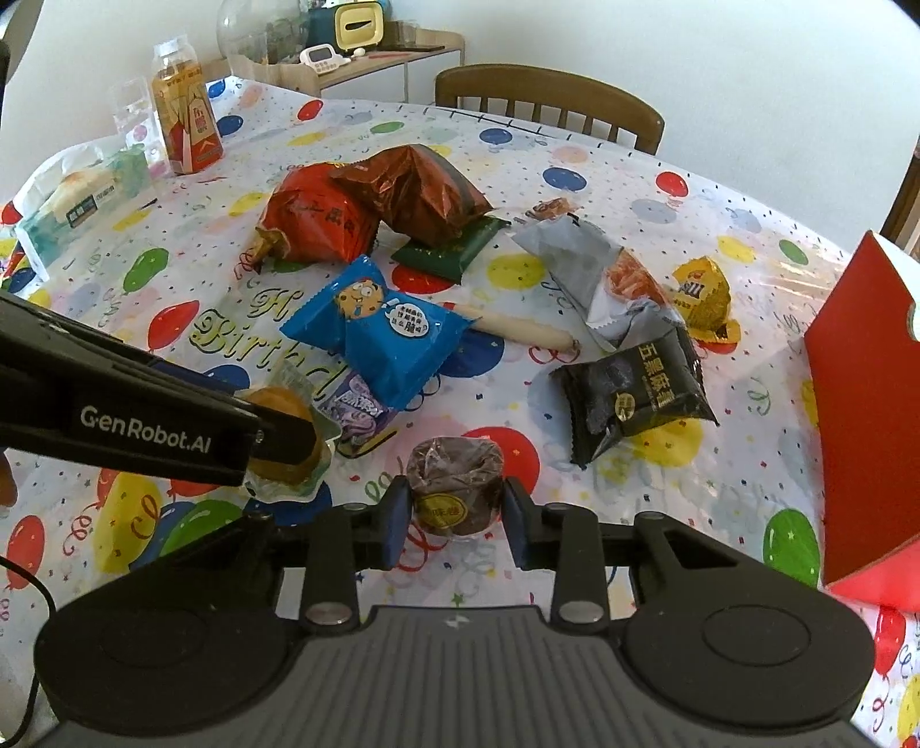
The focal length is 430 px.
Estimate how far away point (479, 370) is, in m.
0.218
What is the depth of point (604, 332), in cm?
19.5
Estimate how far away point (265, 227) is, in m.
0.249
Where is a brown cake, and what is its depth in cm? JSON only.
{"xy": [453, 478], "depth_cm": 13.0}
